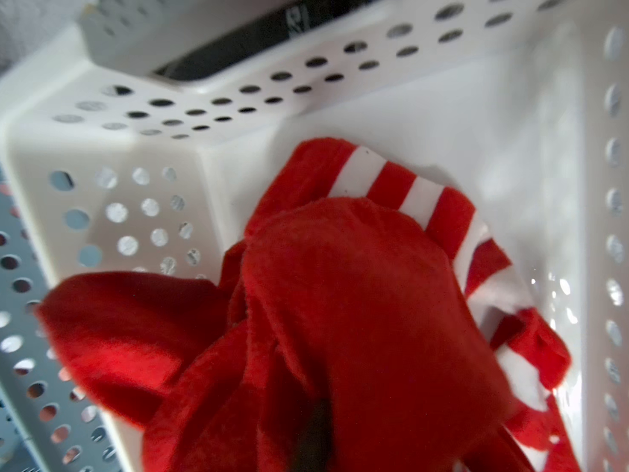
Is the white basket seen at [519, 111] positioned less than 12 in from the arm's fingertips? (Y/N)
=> Y
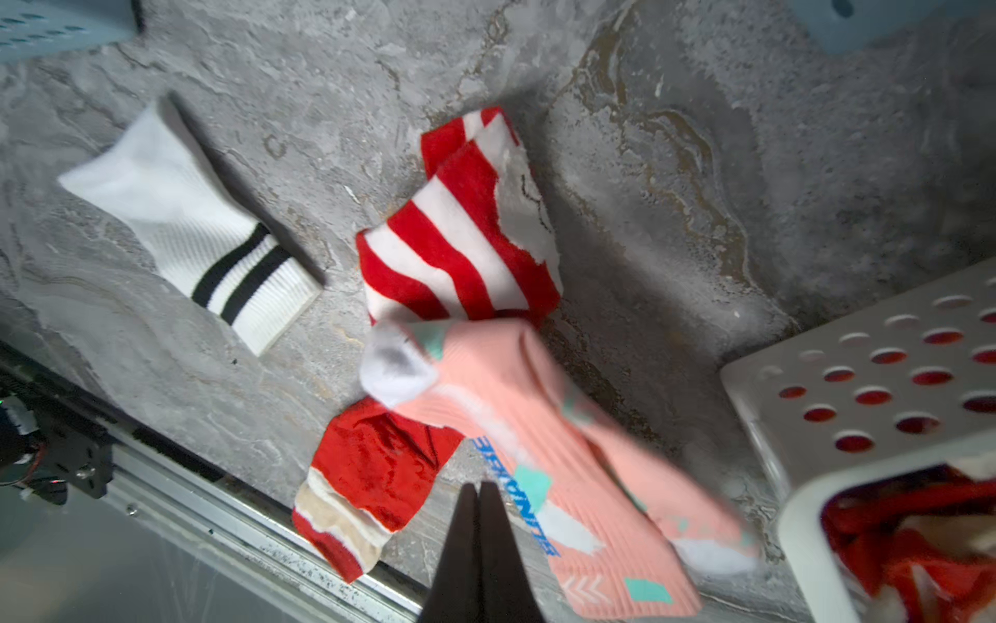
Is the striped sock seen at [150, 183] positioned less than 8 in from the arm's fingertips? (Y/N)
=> N
